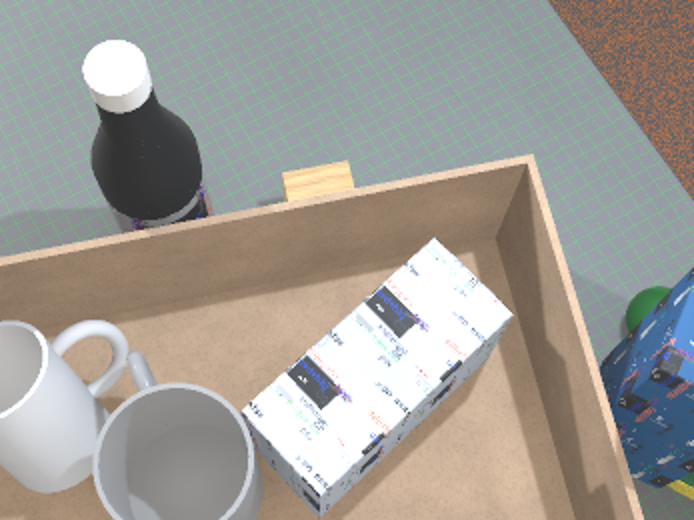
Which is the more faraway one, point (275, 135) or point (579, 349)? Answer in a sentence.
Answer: Of point (275, 135) and point (579, 349), the camera is farther from point (275, 135).
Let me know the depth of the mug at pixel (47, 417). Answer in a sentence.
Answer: From the lens, the mug at pixel (47, 417) is about 59.7 cm away.
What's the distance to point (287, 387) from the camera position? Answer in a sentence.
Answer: The scene depth at point (287, 387) is 59.6 cm.
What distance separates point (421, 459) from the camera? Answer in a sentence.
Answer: The scene depth at point (421, 459) is 68.1 cm.
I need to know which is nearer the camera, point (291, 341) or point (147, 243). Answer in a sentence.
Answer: Between point (291, 341) and point (147, 243), the one closer to the camera is point (147, 243).
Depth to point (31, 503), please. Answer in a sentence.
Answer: Point (31, 503) sits 66.5 cm from the camera.
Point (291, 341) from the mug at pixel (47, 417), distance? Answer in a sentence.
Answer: A straight line from point (291, 341) to the mug at pixel (47, 417) would be 17.5 cm long.
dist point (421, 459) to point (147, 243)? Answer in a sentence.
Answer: The real-world distance between point (421, 459) and point (147, 243) is approximately 22.3 cm.
